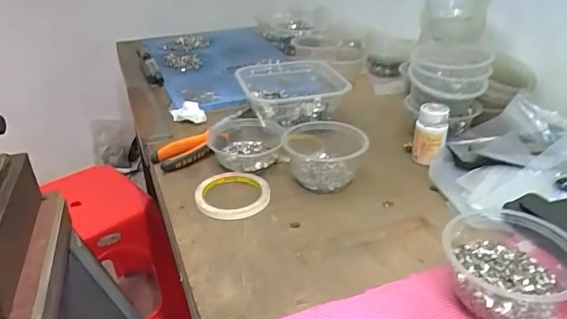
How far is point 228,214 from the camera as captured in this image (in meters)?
0.555

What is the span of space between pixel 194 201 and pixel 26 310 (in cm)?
21.8

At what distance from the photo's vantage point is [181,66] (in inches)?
39.89

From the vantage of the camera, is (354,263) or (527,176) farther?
(527,176)

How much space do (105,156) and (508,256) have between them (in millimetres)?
1558

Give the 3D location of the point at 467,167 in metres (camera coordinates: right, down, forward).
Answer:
(0.256, 0.012, 0.618)

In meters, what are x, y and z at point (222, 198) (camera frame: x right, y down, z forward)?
(-0.079, 0.051, 0.581)

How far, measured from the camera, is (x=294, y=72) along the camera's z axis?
0.848 meters

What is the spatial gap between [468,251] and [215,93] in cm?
56.7

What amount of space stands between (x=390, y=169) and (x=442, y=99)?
126mm

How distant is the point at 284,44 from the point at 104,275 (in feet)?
2.214

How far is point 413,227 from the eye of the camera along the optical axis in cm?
53.0

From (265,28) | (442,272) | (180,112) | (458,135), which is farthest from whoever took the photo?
(265,28)

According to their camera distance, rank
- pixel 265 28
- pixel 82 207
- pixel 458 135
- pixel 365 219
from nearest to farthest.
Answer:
1. pixel 365 219
2. pixel 458 135
3. pixel 82 207
4. pixel 265 28

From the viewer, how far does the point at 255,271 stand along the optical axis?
474 mm

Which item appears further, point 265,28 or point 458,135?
point 265,28

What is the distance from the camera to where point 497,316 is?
38.0 centimetres

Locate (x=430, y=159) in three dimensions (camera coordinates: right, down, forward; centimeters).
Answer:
(21.6, 0.0, 65.5)

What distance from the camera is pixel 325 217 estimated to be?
0.553 meters

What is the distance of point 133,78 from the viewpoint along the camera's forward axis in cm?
98.7

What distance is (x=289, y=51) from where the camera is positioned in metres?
1.103

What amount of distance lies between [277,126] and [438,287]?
35.2 cm

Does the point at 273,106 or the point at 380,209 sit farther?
the point at 273,106
